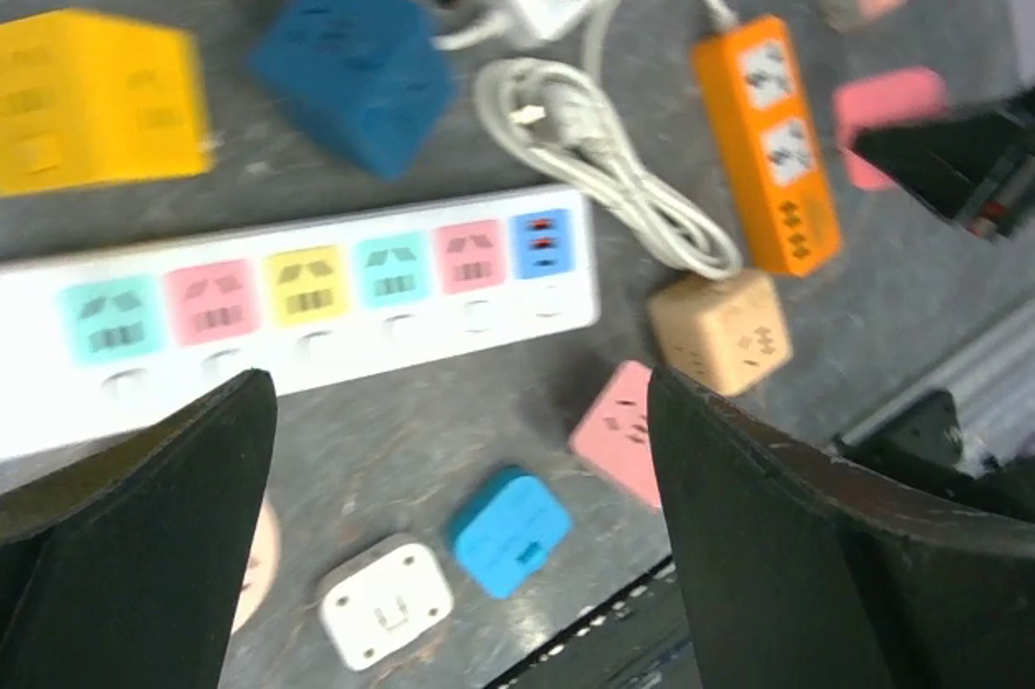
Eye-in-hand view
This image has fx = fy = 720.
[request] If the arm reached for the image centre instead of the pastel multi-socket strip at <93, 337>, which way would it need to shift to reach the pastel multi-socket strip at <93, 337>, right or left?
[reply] Left
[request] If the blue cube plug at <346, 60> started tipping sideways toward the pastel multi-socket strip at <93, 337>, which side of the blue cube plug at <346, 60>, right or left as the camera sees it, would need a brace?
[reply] Left
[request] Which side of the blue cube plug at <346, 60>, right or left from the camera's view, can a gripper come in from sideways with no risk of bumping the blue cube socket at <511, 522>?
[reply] Left
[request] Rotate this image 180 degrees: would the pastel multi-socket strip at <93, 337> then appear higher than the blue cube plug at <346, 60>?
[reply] Yes
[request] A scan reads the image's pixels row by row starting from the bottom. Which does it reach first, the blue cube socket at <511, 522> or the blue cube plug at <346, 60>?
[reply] The blue cube socket
